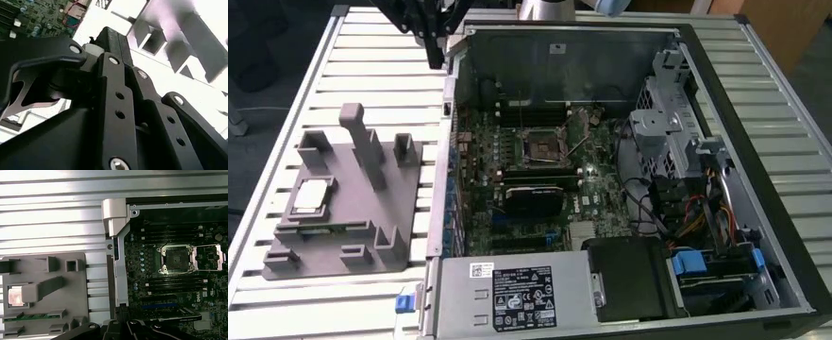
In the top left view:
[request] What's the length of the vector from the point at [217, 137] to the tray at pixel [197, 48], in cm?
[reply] It comes to 23.9 cm.
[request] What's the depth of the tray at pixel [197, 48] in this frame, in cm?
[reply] 32.8 cm from the camera.
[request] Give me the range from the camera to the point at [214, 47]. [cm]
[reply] 29.7 cm from the camera.
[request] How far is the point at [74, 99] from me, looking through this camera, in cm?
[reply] Approximately 11.1 cm.
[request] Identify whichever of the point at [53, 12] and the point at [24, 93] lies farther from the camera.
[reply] The point at [53, 12], by depth.
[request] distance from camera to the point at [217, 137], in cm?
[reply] Maybe 10.7 cm.
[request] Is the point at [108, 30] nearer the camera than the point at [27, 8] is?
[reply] Yes
